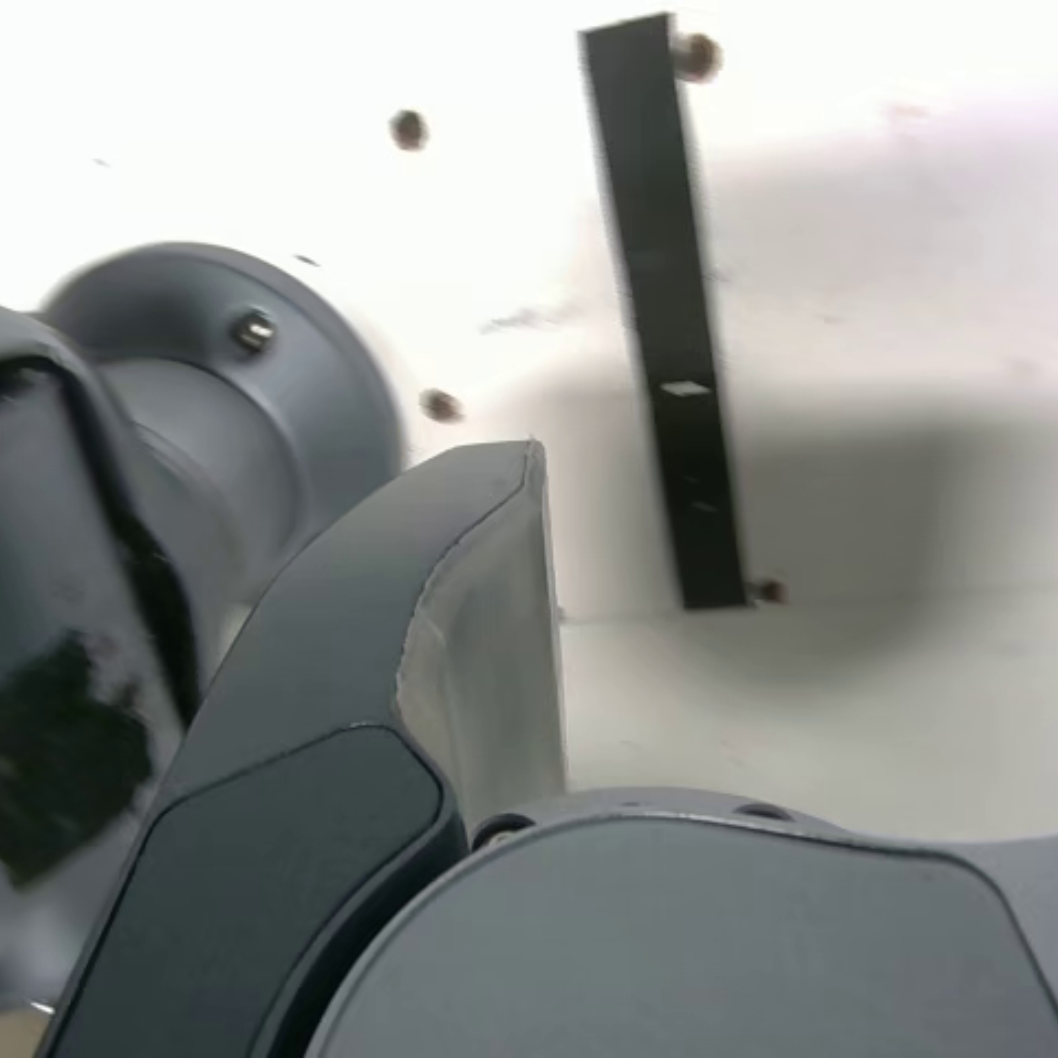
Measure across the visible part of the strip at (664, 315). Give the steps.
Physical size ≈ 1.8 cm
Opposite edges: (631, 320), (707, 309)
Apparent size = √((707 - 631)² + (320 - 309)²) = 77 px
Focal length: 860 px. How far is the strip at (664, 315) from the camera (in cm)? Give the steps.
Distance = focal length × physical size / apparent size = 860 × 1.8 / 77 = 20.1 cm
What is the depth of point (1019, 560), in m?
0.223
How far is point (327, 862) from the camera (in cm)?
6.4
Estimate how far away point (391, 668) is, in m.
0.080
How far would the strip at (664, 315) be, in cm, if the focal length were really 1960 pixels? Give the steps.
Distance = focal length × physical size / apparent size = 1960 × 1.8 / 77 = 45.8 cm
